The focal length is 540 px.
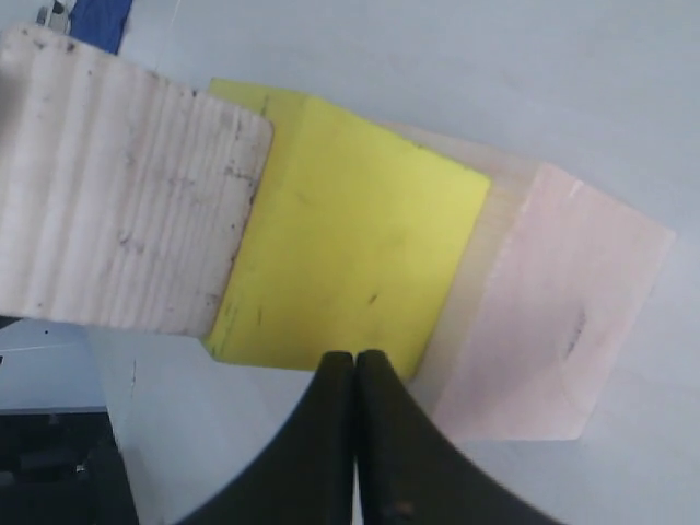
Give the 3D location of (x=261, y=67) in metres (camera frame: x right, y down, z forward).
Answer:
(-0.073, -0.149, 0.463)

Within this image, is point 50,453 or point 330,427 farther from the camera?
point 50,453

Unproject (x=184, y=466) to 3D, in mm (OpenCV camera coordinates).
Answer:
(-126, 173, 419)

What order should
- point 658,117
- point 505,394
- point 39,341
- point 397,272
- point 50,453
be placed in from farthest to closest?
1. point 50,453
2. point 39,341
3. point 658,117
4. point 505,394
5. point 397,272

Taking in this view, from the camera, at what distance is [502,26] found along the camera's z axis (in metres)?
0.262

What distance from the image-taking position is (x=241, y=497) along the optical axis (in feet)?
0.217

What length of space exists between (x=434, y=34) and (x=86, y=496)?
458 millimetres

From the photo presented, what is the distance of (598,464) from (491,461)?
44mm

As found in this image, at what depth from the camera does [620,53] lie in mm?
212

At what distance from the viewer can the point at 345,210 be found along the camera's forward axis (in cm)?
11.6

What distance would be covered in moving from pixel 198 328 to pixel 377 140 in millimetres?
55

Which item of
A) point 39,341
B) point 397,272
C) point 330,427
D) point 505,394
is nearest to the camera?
point 330,427

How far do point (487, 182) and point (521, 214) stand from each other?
0.039ft

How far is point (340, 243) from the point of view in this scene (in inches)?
4.68

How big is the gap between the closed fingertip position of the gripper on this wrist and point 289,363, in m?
0.016

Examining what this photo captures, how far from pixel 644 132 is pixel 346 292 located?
141mm

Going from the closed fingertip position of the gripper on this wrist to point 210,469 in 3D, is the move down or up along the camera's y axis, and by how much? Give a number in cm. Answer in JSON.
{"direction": "down", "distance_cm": 12.9}

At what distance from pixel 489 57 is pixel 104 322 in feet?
0.738

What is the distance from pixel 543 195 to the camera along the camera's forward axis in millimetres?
133

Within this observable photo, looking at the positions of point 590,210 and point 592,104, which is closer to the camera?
point 590,210

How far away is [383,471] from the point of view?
2.85 inches

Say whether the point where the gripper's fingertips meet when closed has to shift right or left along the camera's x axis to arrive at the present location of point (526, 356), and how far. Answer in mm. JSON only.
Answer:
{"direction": "right", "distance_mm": 49}

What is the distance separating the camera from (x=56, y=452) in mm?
1502

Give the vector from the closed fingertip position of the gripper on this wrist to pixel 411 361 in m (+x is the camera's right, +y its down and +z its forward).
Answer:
(0.015, -0.002, 0.023)

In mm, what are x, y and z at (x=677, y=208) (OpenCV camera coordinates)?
(112, -11, 184)

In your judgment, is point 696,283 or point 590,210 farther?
point 696,283

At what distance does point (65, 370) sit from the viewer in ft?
4.057
